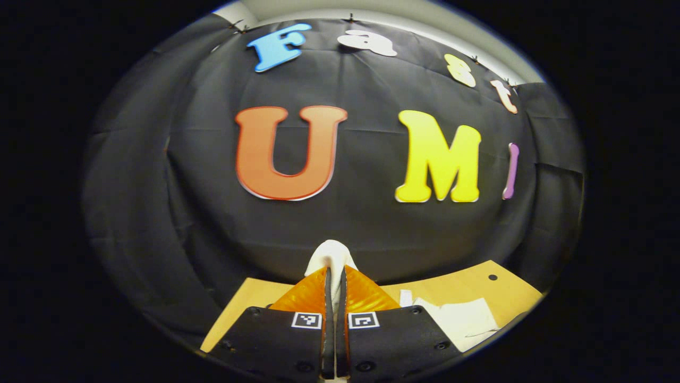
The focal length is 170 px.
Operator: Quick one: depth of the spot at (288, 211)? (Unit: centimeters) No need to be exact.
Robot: 45
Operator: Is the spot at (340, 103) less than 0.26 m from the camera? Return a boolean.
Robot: False
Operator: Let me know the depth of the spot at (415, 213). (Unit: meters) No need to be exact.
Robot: 0.47
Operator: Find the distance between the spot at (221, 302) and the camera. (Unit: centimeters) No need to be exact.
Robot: 48
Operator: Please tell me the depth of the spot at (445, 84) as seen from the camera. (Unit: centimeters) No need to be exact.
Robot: 37
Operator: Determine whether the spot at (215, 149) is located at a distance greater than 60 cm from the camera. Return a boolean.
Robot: False
